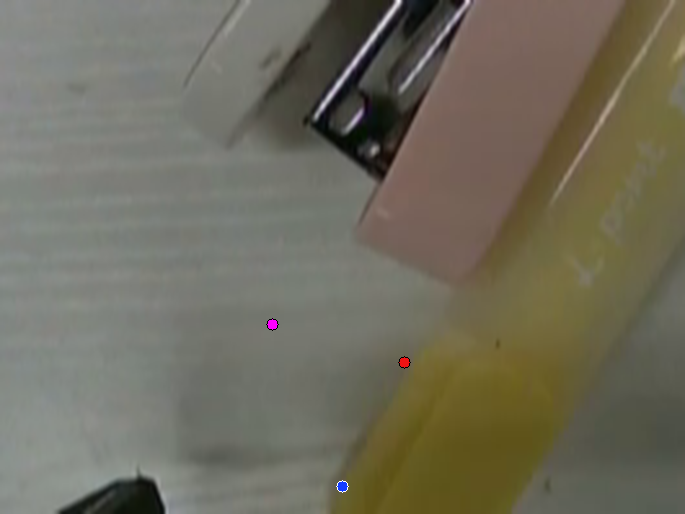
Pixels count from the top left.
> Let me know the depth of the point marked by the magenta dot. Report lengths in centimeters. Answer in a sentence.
Looking through the camera, the point marked by the magenta dot is about 15.1 centimeters away.
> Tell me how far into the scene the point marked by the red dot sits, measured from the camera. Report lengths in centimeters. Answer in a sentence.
The point marked by the red dot appears at a camera distance of 15.1 centimeters.
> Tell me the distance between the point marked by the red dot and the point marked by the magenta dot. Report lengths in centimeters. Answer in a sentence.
As the crow flies, the point marked by the red dot to the point marked by the magenta dot is 2.0 centimeters.
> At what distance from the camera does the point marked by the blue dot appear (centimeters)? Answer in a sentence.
The photo places the point marked by the blue dot at a depth of 15.7 centimeters.
